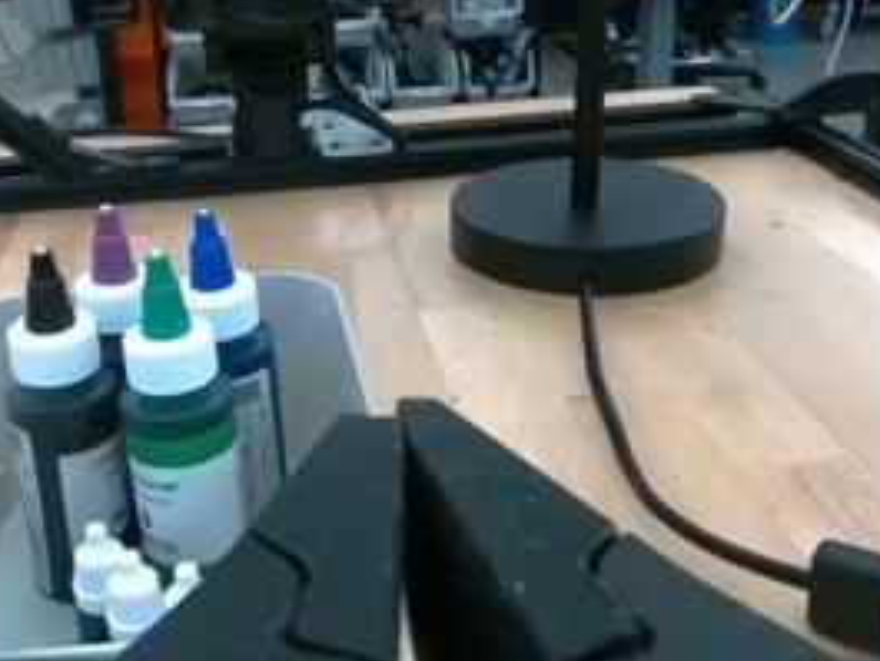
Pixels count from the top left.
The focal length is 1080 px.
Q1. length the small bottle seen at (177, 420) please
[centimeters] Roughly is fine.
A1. 9

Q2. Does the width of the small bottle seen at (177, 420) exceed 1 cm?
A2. Yes

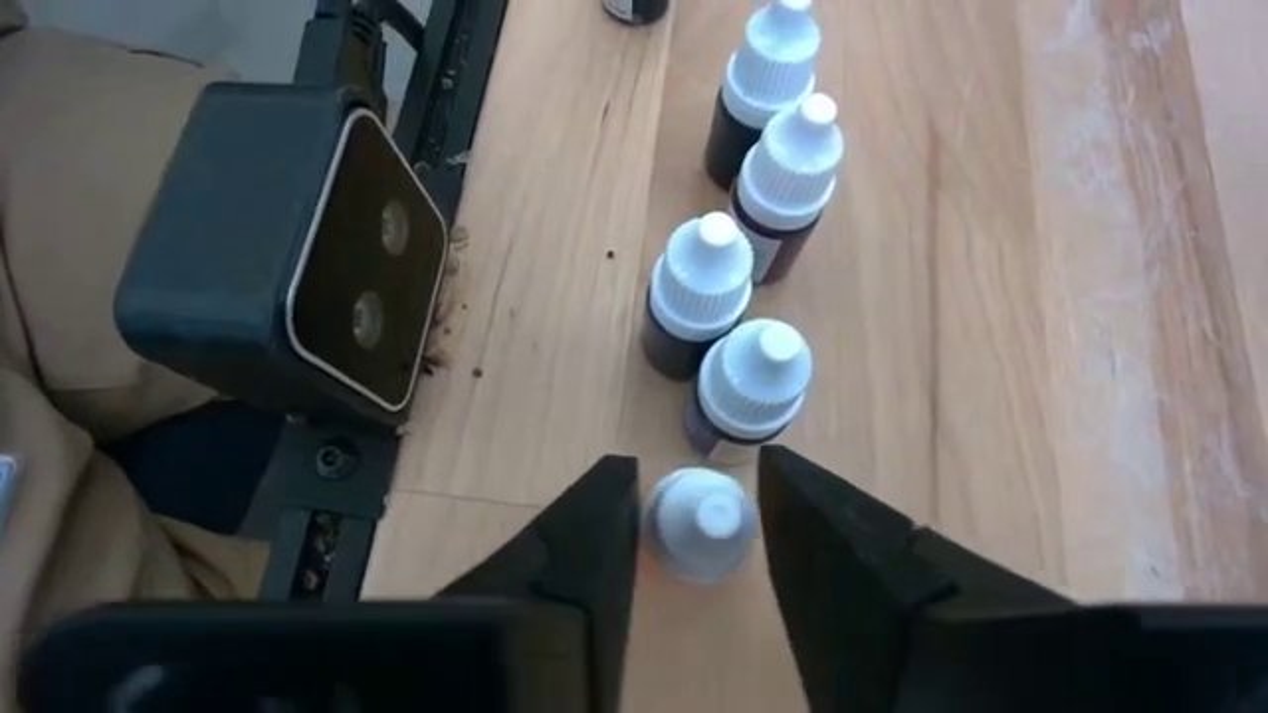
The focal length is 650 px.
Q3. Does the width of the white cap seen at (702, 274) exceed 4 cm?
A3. No

